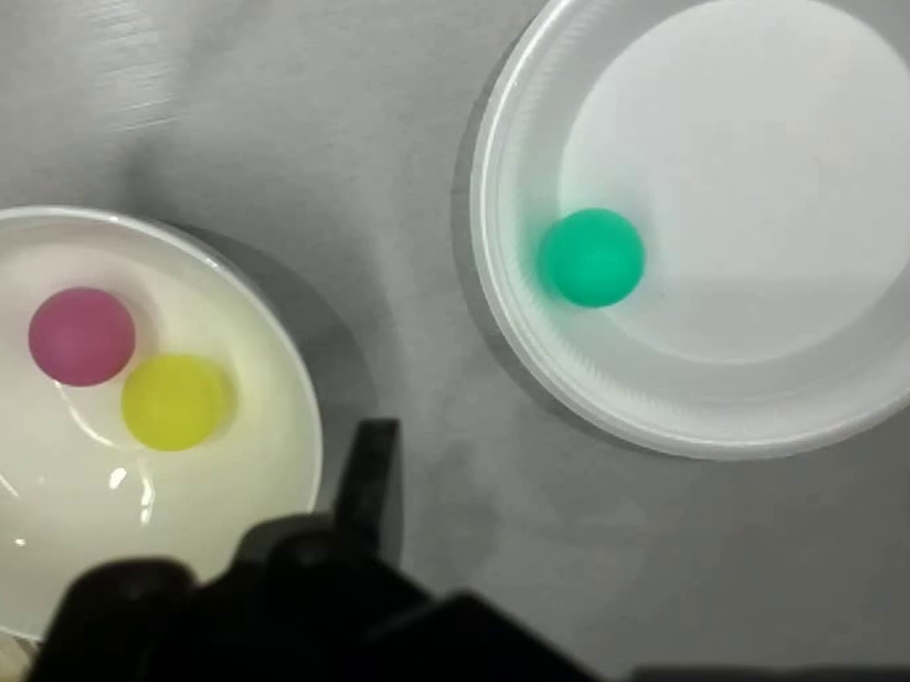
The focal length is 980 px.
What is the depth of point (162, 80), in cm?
38.8
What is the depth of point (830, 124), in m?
0.394
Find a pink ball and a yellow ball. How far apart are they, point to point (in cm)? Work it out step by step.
Pink ball: pixel (79, 326), depth ≈ 37.3 cm
Yellow ball: pixel (174, 386), depth ≈ 39.0 cm
Offset in the image plane ≈ 3.9 cm
Depth offset = 39.0 - 37.3 = 1.7 cm
Total distance = sqrt(offset in the image plane^2 + depth offset^2) = sqrt(3.9^2 + 1.7^2) = 4.3 cm
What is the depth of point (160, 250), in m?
0.374
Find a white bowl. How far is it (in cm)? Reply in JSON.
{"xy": [770, 89], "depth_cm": 38.9}
